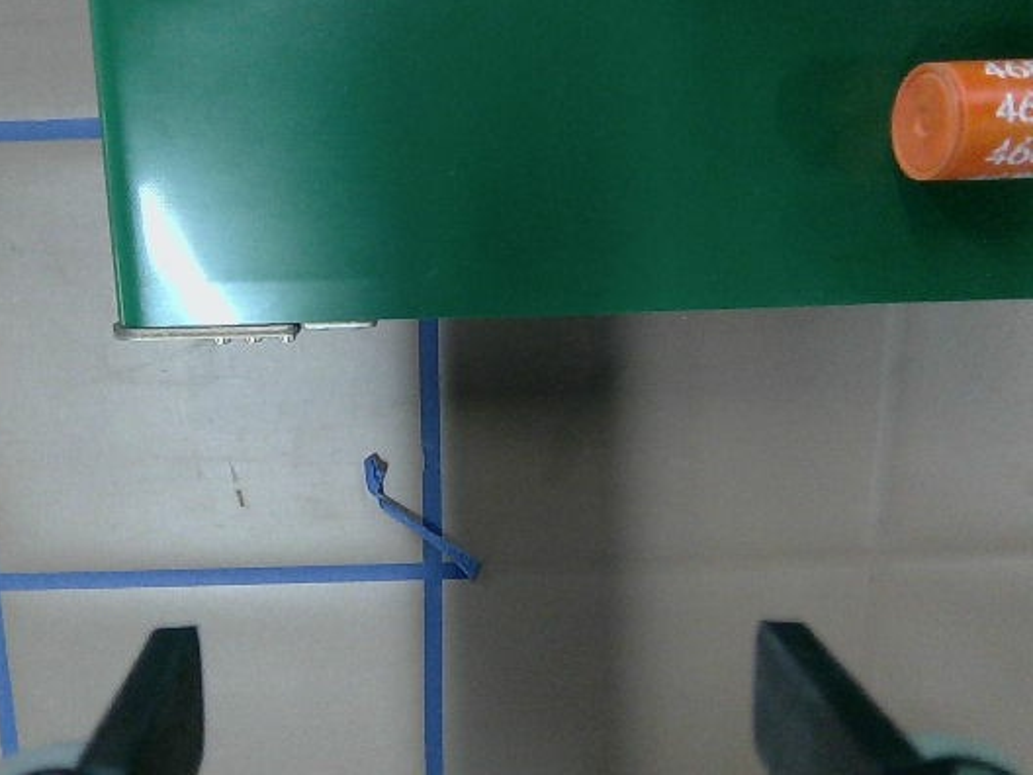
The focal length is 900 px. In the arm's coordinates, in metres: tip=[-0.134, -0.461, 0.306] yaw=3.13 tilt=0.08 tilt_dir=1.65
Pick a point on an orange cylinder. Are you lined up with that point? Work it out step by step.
Orange cylinder: at (961, 124)
Spot straight below the gripper: (432, 309)
Gap right in the image ≈ 0.190 m
Gap up in the image ≈ 0.089 m
Image right, in the arm's axes = (cos(yaw), sin(yaw)) = (cos(3.13), sin(3.13)) = (-1.000, 0.012)
Image up, in the arm's axes = (-sin(yaw), cos(yaw)) = (-0.012, -1.000)
Move = gap right * image right + gap up * image up = 0.190 * (-1.000, 0.012) + 0.089 * (-0.012, -1.000) = (-0.191, -0.087) m
Goal = tip + move = (-0.134, -0.461) + (-0.191, -0.087) = (-0.325, -0.548) m
Length of the move = sqrt((-0.191)^2 + (-0.087)^2) = 0.210 m
Lined up (within 0.02 m)? 0.210 >= 0.02, so no
